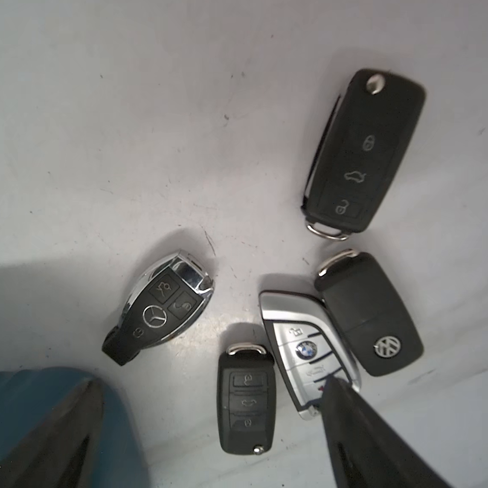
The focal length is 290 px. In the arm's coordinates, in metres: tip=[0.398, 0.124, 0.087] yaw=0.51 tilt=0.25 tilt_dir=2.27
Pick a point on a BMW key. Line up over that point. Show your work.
BMW key: at (315, 357)
Going straight down, the gripper lands at: (221, 300)
Error right in the picture: about 0.051 m
Error up in the picture: about -0.024 m
Picture right, in the arm's axes = (cos(yaw), sin(yaw)) = (cos(0.51), sin(0.51)) = (0.873, 0.488)
Picture up, in the arm's axes = (-sin(yaw), cos(yaw)) = (-0.488, 0.873)
Move = error right * picture right + error up * picture up = 0.051 * (0.873, 0.488) + (-0.024) * (-0.488, 0.873) = (0.056, 0.004) m
New position = tip + move = (0.398, 0.124) + (0.056, 0.004) = (0.454, 0.128) m
Distance to move = sqrt(0.056^2 + 0.004^2) = 0.056 m
Lined up before moving (within 0.02 m)? 0.056 >= 0.02, so no
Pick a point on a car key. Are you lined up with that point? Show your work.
Car key: at (374, 115)
Going straight down, the gripper lands at: (221, 300)
Error right in the picture: about 0.062 m
Error up in the picture: about 0.089 m
Picture right, in the arm's axes = (cos(yaw), sin(yaw)) = (cos(0.51), sin(0.51)) = (0.873, 0.488)
Picture up, in the arm's axes = (-sin(yaw), cos(yaw)) = (-0.488, 0.873)
Move = error right * picture right + error up * picture up = 0.062 * (0.873, 0.488) + 0.089 * (-0.488, 0.873) = (0.011, 0.108) m
New position = tip + move = (0.398, 0.124) + (0.011, 0.108) = (0.409, 0.232) m
Distance to move = sqrt(0.011^2 + 0.108^2) = 0.109 m
Lined up (within 0.02 m)? 0.109 >= 0.02, so no
